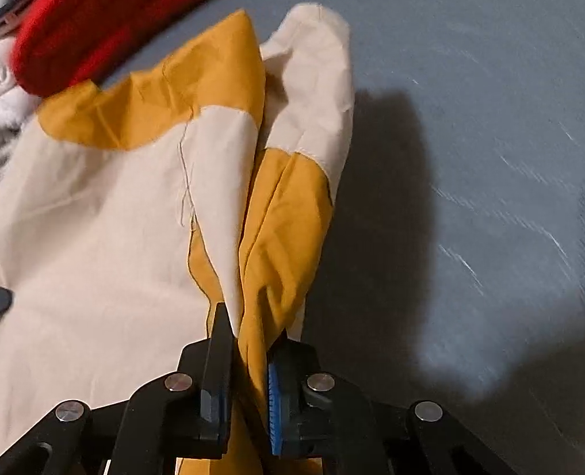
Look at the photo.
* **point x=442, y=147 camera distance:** 18 centimetres.
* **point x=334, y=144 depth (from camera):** 13 centimetres.
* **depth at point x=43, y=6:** 41 centimetres.
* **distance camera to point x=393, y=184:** 19 centimetres.
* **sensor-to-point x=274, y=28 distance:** 33 centimetres.
